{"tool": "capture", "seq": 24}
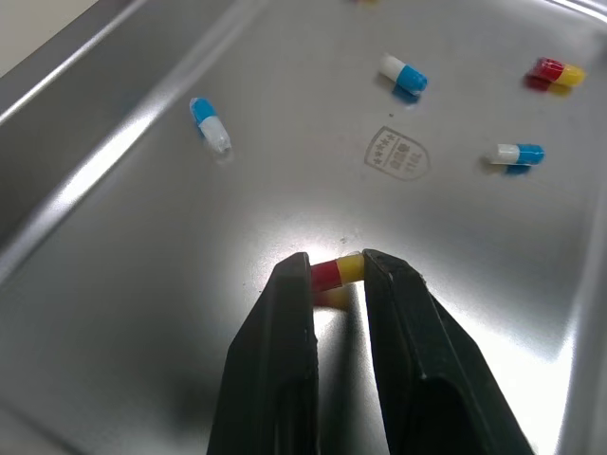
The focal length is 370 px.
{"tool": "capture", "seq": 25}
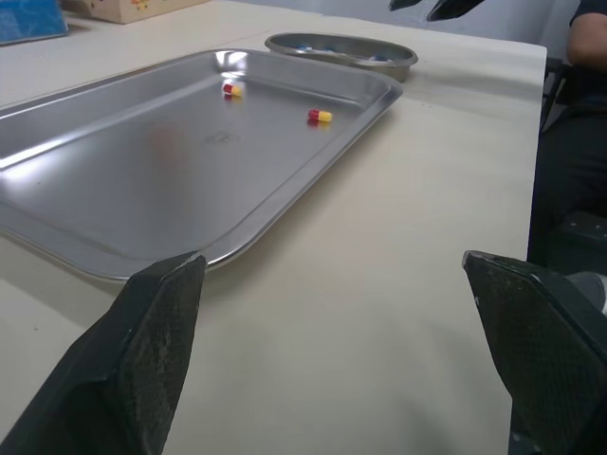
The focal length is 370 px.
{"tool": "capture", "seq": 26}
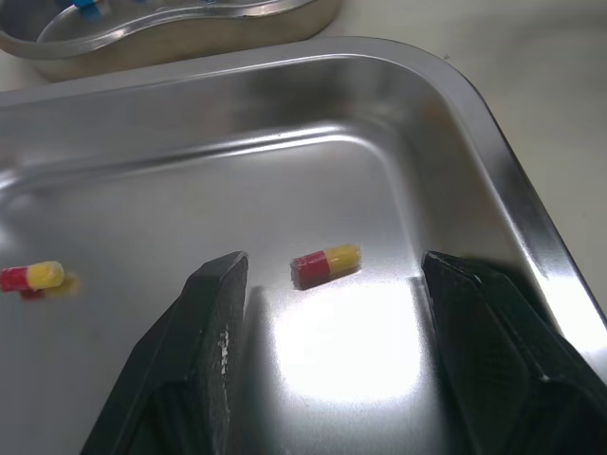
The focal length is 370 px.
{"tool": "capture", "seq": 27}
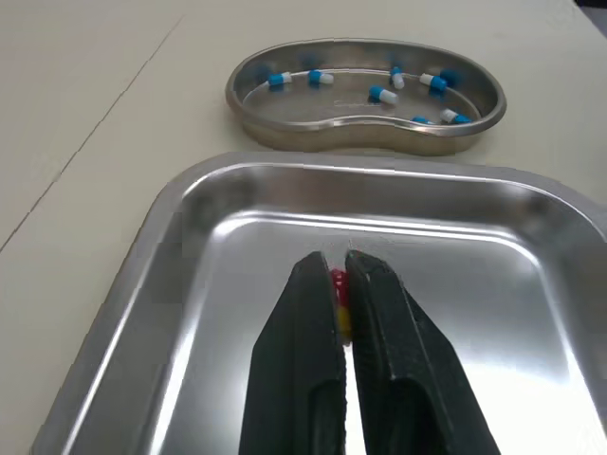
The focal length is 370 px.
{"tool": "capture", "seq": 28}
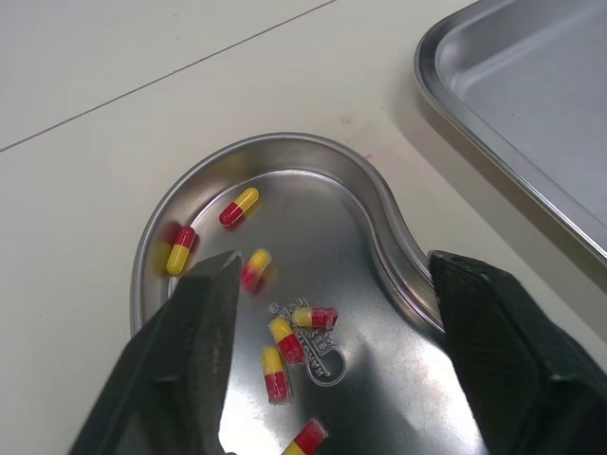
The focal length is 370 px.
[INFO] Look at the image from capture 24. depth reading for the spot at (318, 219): 125 mm.
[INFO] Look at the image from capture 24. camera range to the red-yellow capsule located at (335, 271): 103 mm.
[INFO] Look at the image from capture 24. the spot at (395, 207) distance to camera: 130 mm.
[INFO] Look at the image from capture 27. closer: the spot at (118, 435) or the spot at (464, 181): The spot at (118, 435).
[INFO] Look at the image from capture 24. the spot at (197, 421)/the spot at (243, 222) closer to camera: The spot at (197, 421).
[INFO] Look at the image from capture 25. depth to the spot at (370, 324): 153 mm.
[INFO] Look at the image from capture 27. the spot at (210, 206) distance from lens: 188 mm.
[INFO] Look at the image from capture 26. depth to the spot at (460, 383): 89 mm.
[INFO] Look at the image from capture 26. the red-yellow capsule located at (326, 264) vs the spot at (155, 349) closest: The spot at (155, 349).
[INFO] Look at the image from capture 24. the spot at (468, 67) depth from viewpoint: 163 mm.
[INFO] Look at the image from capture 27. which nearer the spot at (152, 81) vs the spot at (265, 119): The spot at (265, 119).
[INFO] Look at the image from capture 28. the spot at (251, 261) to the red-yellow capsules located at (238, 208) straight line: 26 mm.
